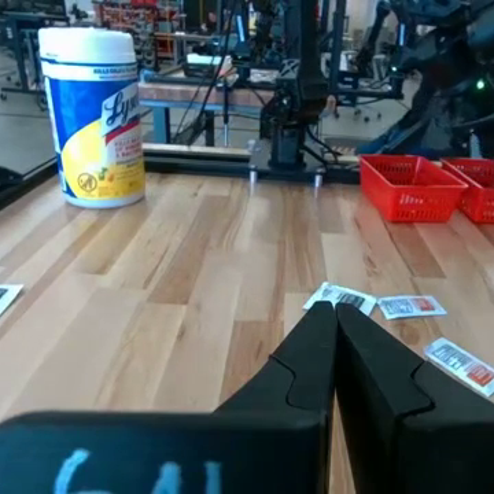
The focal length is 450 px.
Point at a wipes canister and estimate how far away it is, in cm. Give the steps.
Pixel: (87, 55)
Endpoints: (86, 29), (98, 206)
Size in the image = √((98 - 86)² + (206 - 29)²) = 177 px
Actual size ≈ 20.9 cm
Depth = focal length × actual size / size in the image = 450 × 20.9 / 177 = 53.1 cm
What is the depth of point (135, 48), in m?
0.560
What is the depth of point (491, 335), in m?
0.394
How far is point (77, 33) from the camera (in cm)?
49.3
